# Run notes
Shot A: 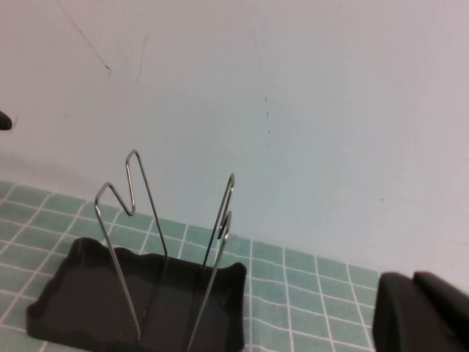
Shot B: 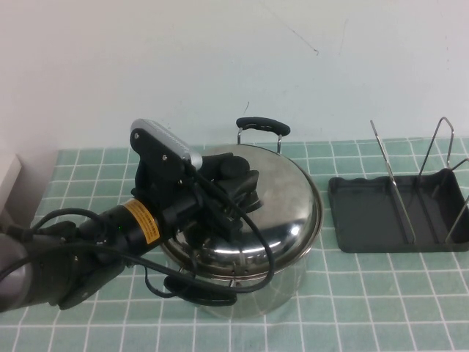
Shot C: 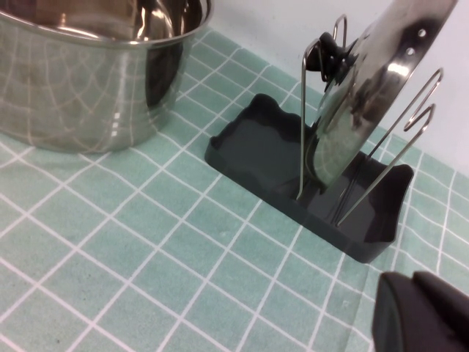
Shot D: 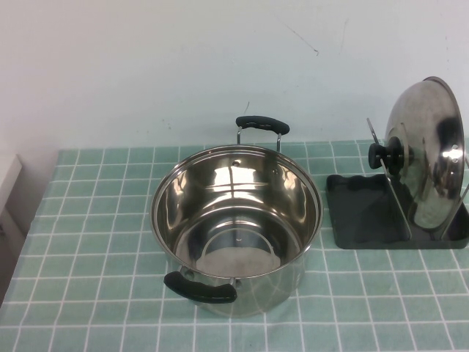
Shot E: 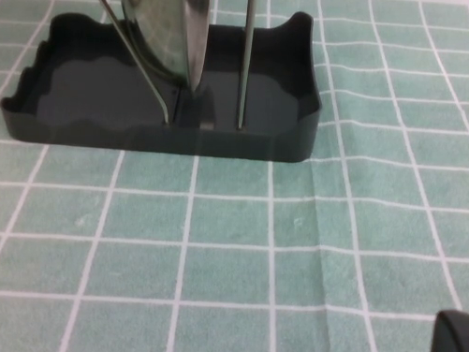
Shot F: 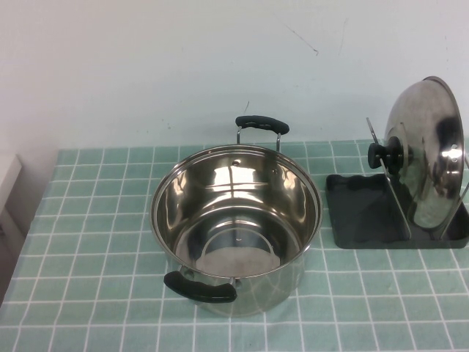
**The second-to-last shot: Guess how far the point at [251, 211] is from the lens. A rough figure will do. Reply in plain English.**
Estimated at 335 millimeters.

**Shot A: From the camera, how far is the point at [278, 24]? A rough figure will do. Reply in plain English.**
The depth is 498 millimeters.

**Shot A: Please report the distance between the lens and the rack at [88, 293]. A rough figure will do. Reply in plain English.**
472 millimeters from the camera.

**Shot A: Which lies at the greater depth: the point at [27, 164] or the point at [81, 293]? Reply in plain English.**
The point at [27, 164] is further.

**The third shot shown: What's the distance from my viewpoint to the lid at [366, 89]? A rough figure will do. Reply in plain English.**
Maybe 319 millimeters.

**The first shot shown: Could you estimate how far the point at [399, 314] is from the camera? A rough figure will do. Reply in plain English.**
94 millimeters from the camera.

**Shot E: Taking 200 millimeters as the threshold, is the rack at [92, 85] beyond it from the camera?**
yes

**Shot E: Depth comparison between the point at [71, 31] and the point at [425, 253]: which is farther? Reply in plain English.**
It would be the point at [71, 31].

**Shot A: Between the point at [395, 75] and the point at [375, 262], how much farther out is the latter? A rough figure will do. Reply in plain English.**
The point at [375, 262] sits 137 millimeters further back.

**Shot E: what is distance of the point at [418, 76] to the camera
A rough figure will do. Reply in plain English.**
Estimated at 455 millimeters.

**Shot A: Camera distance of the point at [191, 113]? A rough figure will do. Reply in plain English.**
The depth is 561 millimeters.

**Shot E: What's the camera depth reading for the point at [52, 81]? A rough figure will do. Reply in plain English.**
Close to 422 millimeters.

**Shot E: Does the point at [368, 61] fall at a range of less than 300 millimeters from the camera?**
no

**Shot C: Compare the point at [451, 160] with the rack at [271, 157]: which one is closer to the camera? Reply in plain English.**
It's the rack at [271, 157].

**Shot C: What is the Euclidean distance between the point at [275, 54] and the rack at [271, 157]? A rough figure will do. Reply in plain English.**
Just about 200 millimeters.

